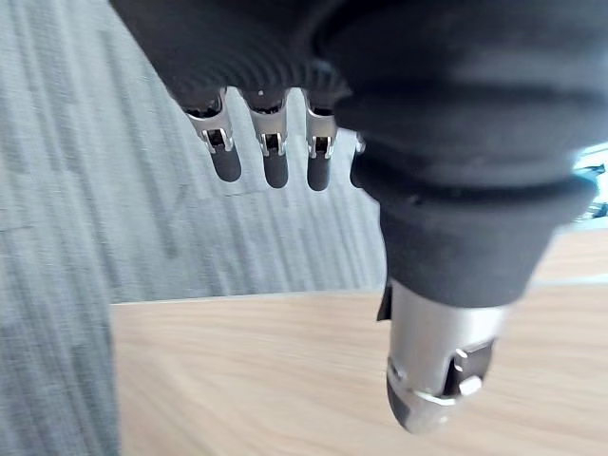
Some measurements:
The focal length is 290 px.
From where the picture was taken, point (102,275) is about 54 cm away.
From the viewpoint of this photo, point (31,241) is 48 cm away.
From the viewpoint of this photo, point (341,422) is 15 cm away.
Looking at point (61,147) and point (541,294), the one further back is point (61,147).
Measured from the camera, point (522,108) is 4 cm away.
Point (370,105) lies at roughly 5 cm from the camera.
